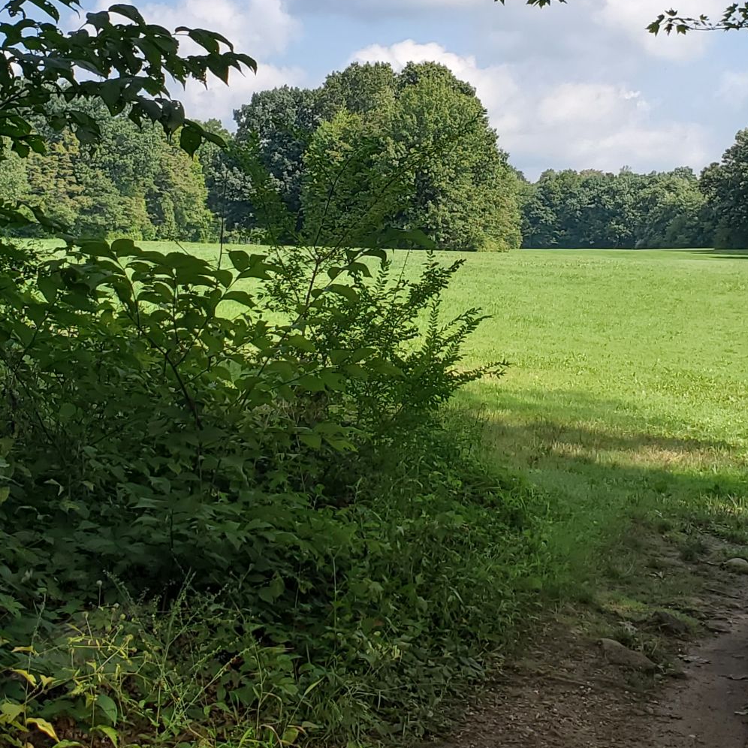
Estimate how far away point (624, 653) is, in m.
5.711
